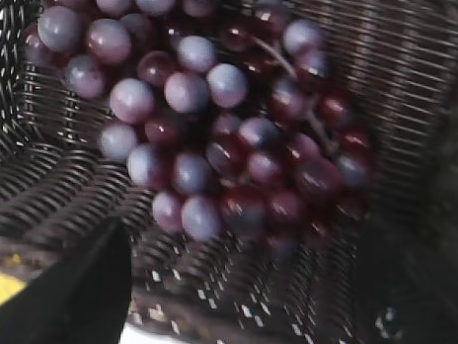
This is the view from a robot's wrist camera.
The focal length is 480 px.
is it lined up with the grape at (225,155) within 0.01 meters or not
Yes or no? no
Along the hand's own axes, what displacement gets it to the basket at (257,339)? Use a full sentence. Using the gripper's own axes, the move from the fingertips to the basket at (257,339) is 0.2 inches to the right, 2.3 inches down and 1.2 inches forward.
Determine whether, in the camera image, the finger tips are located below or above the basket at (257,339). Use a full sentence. The finger tips appear above the basket at (257,339) in the camera image.
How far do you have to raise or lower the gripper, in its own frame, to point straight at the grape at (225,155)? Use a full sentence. The TCP, moving up or down in the end effector's frame to center on the grape at (225,155), needs to go 1.0 inches down.
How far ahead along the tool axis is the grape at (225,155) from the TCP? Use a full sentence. Only counting the approach direction, the grape at (225,155) is forward of the fingertip plane by 4.4 inches.
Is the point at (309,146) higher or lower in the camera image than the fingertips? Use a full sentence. The point at (309,146) is higher in the camera image.
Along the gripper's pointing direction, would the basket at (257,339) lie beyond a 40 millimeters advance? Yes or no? no
